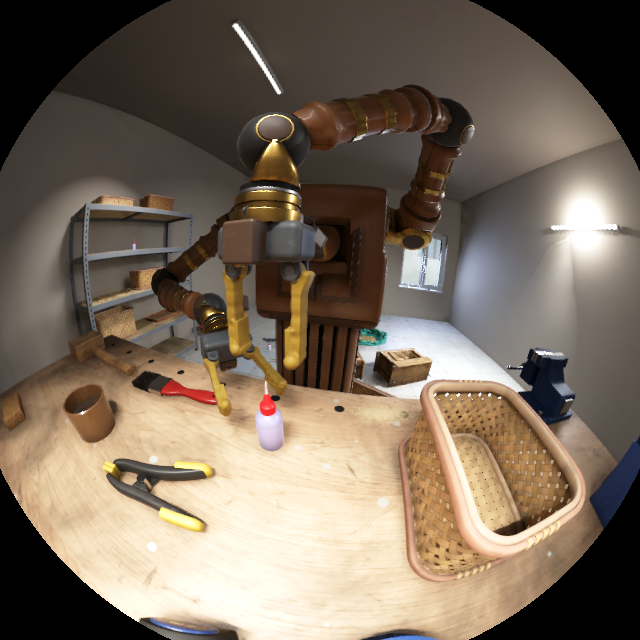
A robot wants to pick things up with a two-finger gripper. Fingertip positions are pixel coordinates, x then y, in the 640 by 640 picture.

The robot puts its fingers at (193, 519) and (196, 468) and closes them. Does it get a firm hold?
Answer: No

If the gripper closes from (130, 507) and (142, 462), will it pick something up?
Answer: Yes

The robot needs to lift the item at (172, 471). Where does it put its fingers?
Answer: [[149, 518], [165, 464]]

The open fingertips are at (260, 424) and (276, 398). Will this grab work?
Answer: Yes

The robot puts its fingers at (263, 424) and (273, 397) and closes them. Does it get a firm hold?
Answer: Yes

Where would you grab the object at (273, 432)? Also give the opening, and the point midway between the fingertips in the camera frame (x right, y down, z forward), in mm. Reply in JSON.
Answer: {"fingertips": [[242, 411], [293, 413]], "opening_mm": 65, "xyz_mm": [-65, 116, 244]}

